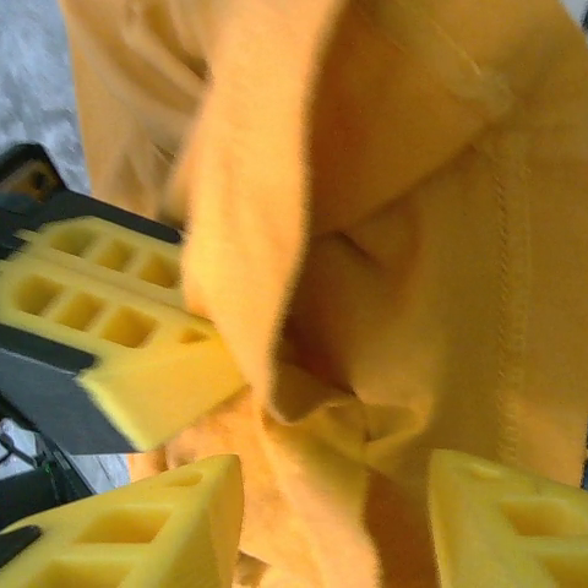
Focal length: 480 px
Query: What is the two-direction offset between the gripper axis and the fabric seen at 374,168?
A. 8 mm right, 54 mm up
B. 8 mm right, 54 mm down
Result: A
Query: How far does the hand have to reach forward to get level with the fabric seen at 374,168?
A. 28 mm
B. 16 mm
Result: A
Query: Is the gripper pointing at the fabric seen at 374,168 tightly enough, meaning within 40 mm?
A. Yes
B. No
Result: B
